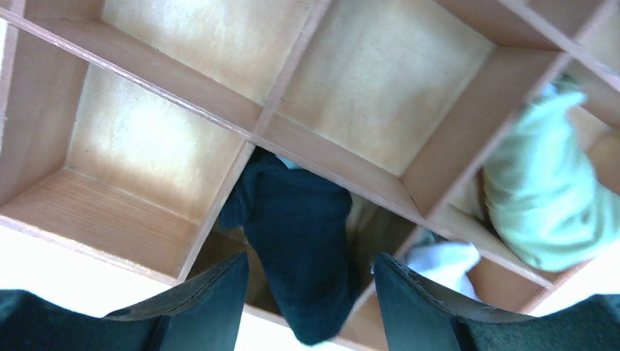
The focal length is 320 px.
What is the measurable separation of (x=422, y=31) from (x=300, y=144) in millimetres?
79

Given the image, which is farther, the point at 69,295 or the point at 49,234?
the point at 69,295

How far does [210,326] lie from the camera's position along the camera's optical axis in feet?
0.272

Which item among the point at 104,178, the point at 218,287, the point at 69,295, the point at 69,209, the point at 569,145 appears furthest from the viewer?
the point at 69,295

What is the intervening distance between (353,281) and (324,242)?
0.127 feet

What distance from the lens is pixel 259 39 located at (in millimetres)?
148

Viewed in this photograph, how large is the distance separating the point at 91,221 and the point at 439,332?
162 millimetres

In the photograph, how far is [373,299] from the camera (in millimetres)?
210

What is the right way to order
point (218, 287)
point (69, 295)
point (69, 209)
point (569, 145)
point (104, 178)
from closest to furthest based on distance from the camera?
point (218, 287)
point (569, 145)
point (69, 209)
point (104, 178)
point (69, 295)

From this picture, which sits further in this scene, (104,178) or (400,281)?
(104,178)

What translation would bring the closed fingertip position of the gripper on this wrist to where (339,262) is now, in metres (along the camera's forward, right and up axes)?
(0.004, 0.014, -0.003)

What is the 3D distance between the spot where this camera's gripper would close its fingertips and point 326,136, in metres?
0.064

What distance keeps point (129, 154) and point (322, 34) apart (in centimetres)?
12.0

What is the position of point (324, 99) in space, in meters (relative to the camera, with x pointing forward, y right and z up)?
(0.161, 0.005, 0.040)

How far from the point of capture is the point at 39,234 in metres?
0.137

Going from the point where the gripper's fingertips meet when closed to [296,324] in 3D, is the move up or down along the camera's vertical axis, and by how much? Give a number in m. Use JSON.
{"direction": "down", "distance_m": 0.032}

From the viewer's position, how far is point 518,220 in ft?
0.495

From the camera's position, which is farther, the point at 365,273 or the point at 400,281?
the point at 365,273

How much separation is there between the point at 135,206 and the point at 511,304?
0.720ft

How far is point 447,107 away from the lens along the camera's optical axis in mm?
165

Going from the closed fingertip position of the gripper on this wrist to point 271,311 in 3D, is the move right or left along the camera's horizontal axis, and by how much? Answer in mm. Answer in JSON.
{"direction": "left", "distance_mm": 20}

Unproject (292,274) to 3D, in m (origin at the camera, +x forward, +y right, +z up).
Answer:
(0.141, -0.010, -0.042)

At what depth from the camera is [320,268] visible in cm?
14.3

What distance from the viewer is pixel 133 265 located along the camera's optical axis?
5.81 inches

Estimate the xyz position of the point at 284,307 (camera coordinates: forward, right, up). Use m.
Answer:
(0.148, -0.015, -0.060)

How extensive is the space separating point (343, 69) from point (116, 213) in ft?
0.455

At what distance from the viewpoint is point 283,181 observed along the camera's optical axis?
0.129m
